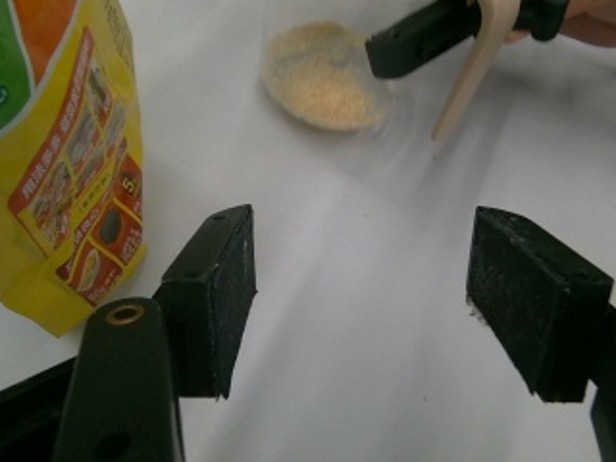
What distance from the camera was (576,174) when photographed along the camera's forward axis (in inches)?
10.21

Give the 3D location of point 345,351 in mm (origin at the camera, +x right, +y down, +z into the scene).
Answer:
(16, 52, 181)

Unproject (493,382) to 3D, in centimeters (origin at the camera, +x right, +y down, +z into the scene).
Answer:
(8.6, 7.0, 19.0)

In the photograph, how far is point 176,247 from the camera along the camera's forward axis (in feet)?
0.60

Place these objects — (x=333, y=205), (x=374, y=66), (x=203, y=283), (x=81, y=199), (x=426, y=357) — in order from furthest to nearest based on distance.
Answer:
(x=333, y=205) → (x=426, y=357) → (x=374, y=66) → (x=81, y=199) → (x=203, y=283)

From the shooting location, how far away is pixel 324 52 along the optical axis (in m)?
0.22

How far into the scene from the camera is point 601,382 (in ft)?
0.23

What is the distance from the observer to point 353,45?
0.22 m

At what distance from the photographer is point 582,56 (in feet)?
1.02

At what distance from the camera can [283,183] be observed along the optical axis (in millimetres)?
209

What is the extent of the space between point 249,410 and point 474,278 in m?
0.10

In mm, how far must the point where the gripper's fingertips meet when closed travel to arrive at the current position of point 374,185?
114

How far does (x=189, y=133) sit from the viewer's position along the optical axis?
0.21 metres

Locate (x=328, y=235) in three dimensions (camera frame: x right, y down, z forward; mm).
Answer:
(10, 2, 202)

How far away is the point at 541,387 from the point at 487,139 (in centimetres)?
20.7

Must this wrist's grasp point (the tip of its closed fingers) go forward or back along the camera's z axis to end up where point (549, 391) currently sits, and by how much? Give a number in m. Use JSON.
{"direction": "back", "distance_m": 0.034}

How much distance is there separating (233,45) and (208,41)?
0.046 ft

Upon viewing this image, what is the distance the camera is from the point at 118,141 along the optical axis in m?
0.14

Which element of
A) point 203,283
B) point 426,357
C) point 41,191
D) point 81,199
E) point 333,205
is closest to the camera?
point 203,283

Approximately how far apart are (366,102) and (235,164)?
0.08 m

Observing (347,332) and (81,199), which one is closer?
(81,199)

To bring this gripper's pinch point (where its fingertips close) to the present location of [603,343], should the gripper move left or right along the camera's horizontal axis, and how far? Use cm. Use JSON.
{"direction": "right", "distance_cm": 3.9}

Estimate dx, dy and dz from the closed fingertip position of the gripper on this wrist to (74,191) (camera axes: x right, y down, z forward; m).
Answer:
(-0.078, -0.013, 0.005)

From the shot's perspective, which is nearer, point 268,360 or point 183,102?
point 268,360

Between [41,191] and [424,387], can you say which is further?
[424,387]

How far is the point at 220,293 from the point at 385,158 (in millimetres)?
171

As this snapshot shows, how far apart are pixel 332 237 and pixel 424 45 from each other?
0.303ft
